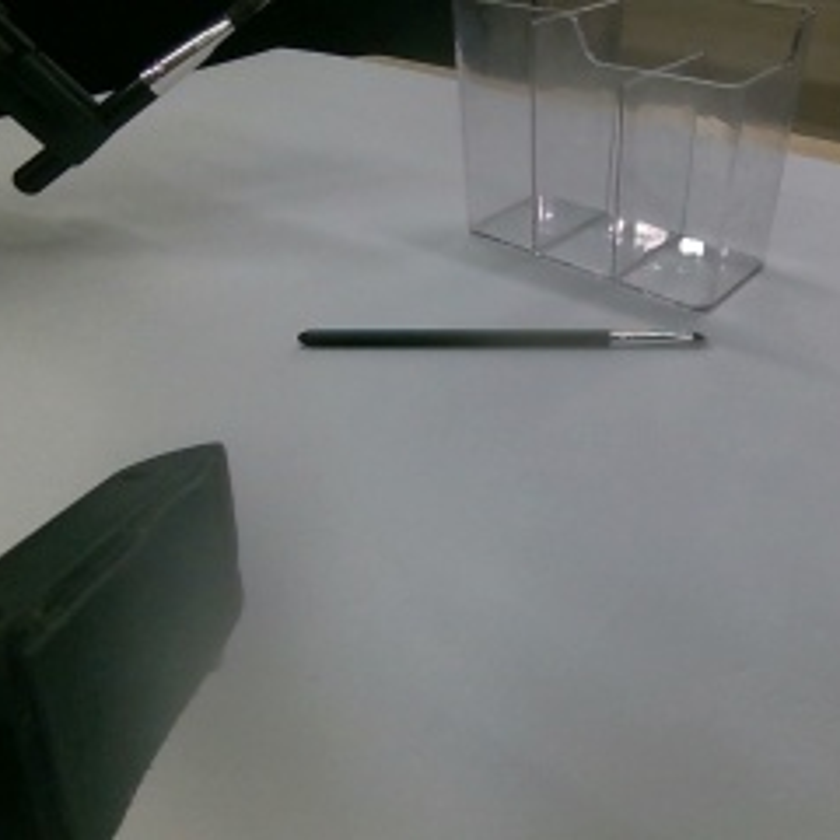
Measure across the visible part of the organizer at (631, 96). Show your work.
Physical size ≈ 13.0 cm
Edges: (466, 149), (781, 158)
Size in the image = sqrt((781 - 466)^2 + (158 - 149)^2) = 315 px
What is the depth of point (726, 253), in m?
0.287
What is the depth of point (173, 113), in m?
0.506
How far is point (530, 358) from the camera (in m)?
0.273
